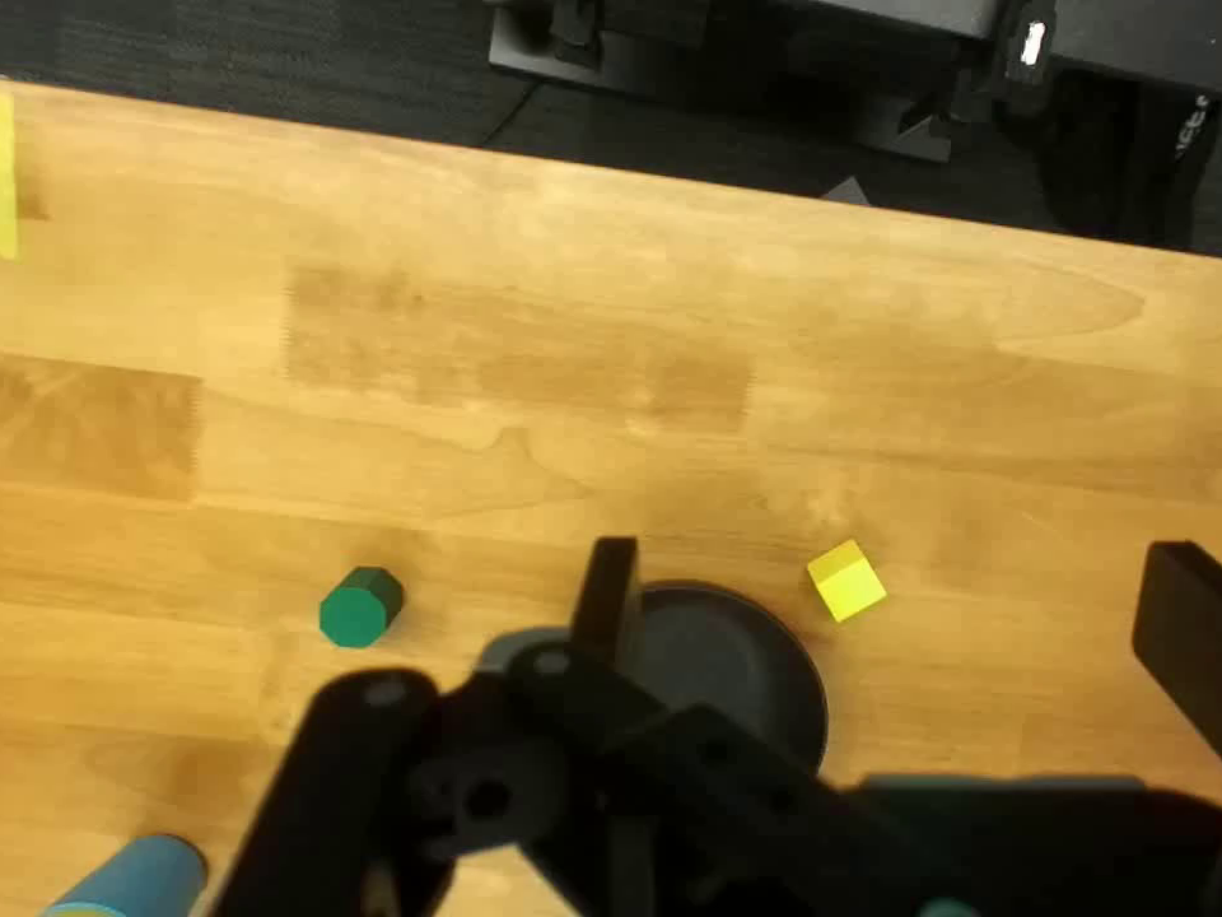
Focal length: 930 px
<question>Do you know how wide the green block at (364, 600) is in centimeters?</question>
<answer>5.0 cm</answer>
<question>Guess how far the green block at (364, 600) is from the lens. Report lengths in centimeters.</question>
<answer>53.5 cm</answer>
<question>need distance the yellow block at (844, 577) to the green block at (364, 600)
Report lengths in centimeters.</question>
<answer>27.9 cm</answer>
